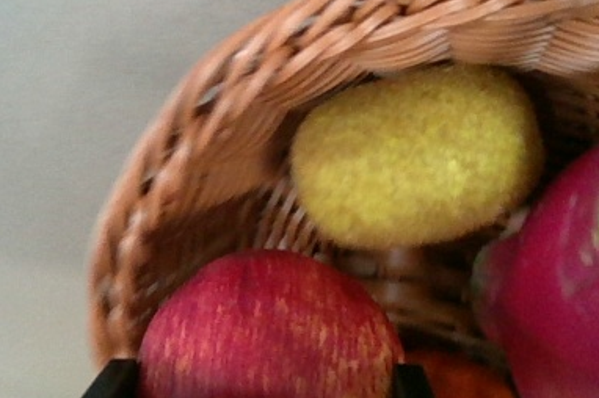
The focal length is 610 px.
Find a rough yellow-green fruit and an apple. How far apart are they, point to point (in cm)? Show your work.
Rough yellow-green fruit: at (414, 159), depth ≈ 14.7 cm
Apple: at (268, 359), depth ≈ 13.6 cm
Gap across the image ≈ 5.7 cm
Depth gap = 14.7 − 13.6 = 1.1 cm
Distance = √(gap across the image² + depth gap²) = √(5.7² + 1.1²) = 5.8 cm
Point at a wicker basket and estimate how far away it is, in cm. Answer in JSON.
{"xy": [574, 11], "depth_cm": 13.6}
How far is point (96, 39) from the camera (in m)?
0.218
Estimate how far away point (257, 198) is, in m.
0.208
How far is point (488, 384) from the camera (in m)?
0.207
